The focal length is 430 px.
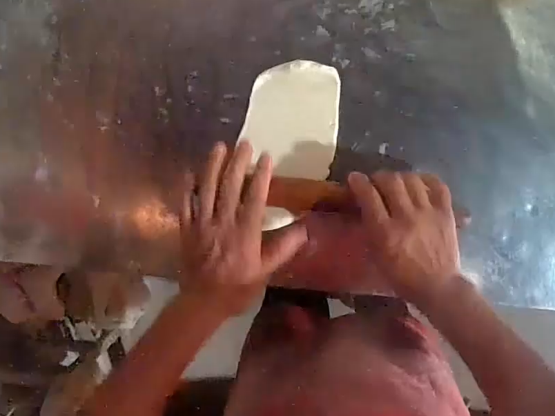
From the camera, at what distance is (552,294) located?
1.473ft

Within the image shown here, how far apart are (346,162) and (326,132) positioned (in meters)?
0.041

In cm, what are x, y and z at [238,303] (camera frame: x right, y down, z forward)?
(-3.9, 9.2, 40.7)

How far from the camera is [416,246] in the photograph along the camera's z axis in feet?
1.266

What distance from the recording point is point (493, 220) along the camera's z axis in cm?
45.0

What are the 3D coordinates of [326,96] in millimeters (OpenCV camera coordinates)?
(51, -122, 445)

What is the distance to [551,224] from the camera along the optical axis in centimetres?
43.9

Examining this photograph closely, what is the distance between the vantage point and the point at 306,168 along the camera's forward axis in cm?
45.6

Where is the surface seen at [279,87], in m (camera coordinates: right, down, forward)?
(0.000, -0.132, 0.451)

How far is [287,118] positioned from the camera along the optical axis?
454 millimetres

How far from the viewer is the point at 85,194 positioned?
48.4cm

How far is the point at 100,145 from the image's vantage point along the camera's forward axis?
0.480 m

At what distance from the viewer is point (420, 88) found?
441 millimetres
